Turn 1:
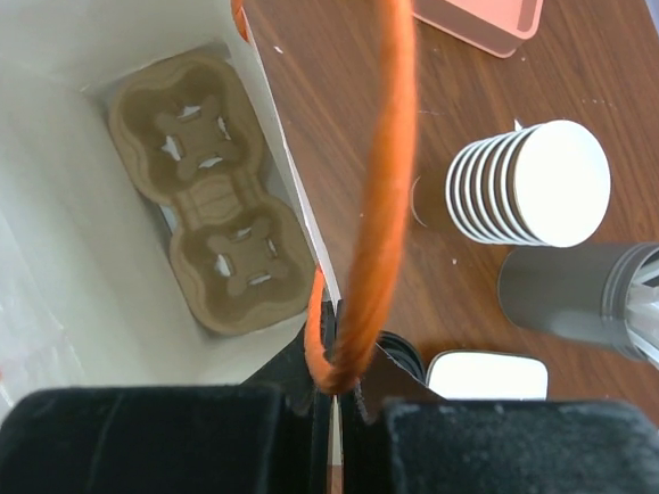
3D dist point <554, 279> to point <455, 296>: 101 mm.
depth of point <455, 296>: 484 mm.
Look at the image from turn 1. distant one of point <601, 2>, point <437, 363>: Point <601, 2>.
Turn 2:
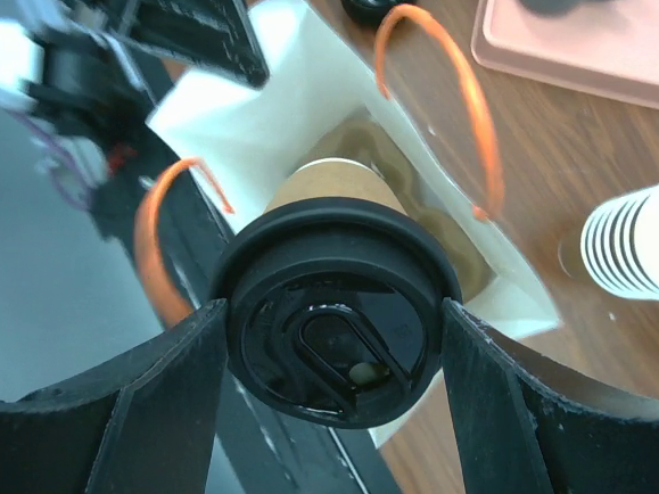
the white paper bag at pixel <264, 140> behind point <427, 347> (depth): 176 mm.
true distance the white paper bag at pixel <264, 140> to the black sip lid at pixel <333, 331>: 206 mm.
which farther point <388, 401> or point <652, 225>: Point <652, 225>.
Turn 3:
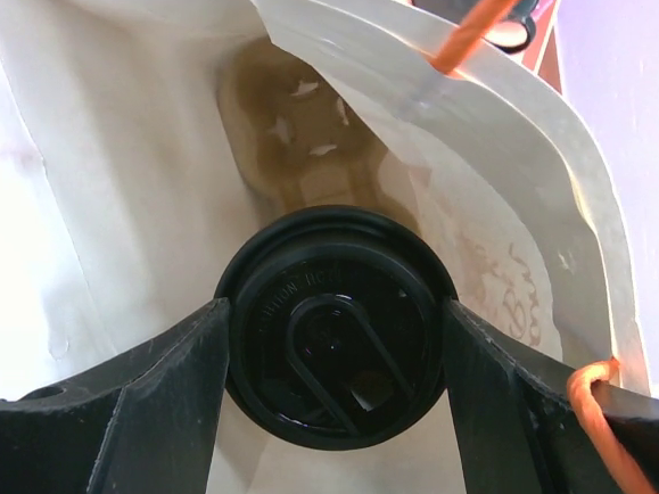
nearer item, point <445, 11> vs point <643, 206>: Point <445, 11>.
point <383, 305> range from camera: 141 mm.
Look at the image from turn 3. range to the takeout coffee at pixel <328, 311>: 142 mm.
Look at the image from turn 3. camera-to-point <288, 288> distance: 141 mm.
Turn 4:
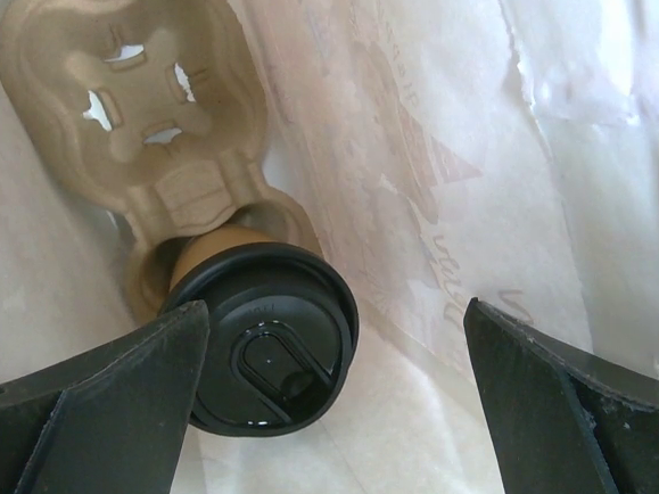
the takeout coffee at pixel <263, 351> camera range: 173 mm.
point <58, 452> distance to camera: 70 mm.
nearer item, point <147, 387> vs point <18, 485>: Point <18, 485>.
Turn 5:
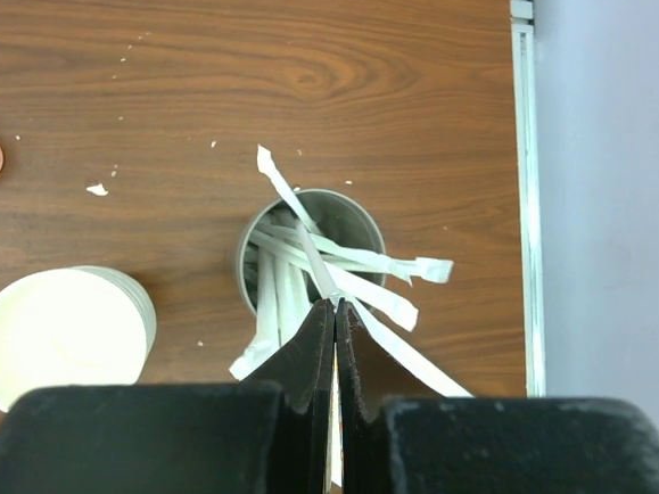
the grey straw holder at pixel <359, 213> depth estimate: 319 mm.
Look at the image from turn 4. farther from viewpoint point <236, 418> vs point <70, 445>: Point <236, 418>.
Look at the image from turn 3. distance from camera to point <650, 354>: 670 mm.
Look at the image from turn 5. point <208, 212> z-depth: 440 mm.
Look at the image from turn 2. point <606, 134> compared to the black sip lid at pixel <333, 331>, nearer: The black sip lid at pixel <333, 331>.
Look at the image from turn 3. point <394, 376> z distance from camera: 143 mm.
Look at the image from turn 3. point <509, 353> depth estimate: 92 mm.
